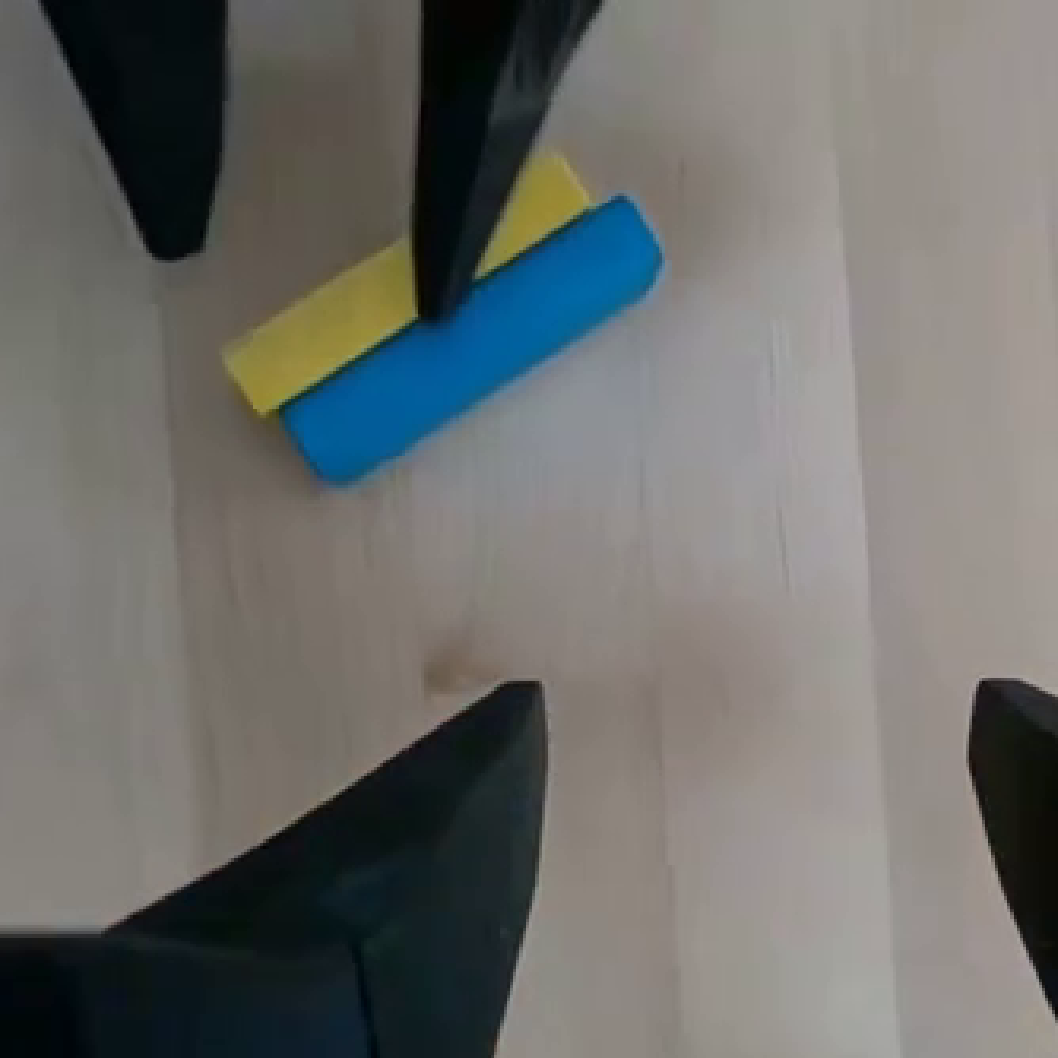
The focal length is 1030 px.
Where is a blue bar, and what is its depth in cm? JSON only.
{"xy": [578, 280], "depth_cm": 18.8}
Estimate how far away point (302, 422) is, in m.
0.182
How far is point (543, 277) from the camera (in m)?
0.187
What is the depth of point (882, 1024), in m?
0.218
